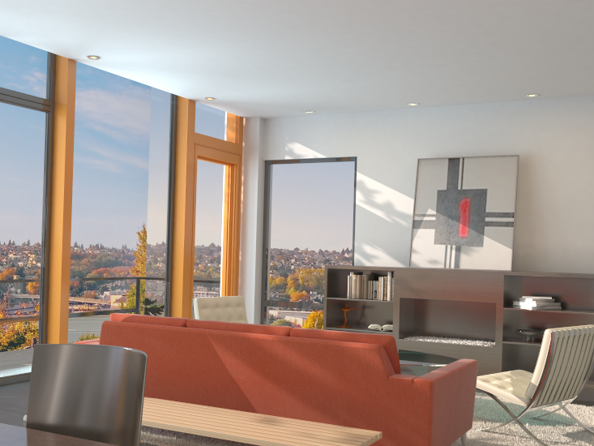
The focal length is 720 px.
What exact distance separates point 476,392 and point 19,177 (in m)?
4.84

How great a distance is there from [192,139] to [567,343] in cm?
543

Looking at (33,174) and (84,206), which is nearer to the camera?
(33,174)

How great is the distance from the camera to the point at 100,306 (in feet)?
25.5

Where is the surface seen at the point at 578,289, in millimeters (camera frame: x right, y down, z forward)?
(3086, 734, 7835)

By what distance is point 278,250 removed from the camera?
990cm

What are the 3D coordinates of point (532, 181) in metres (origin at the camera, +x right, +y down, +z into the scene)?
(2.72, -0.48, 8.28)

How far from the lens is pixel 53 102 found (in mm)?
7176

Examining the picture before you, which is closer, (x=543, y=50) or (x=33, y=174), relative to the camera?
(x=543, y=50)

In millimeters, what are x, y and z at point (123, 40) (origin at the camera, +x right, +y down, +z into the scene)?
(-1542, -1624, 6463)

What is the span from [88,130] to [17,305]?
1.99m

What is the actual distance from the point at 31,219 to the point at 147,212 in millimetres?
1727

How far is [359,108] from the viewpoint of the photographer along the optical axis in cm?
910

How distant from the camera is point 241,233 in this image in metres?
10.0

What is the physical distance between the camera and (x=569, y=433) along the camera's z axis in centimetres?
518

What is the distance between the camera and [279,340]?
420 cm

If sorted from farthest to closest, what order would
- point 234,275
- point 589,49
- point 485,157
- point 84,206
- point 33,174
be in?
point 234,275, point 485,157, point 84,206, point 33,174, point 589,49

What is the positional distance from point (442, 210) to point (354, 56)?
254cm

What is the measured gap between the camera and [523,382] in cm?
534

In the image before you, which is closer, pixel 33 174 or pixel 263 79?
pixel 33 174

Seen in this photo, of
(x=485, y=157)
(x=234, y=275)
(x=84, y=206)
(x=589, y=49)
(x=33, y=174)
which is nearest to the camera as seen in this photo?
(x=589, y=49)

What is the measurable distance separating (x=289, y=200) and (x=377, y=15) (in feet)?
14.8

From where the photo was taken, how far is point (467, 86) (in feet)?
25.5
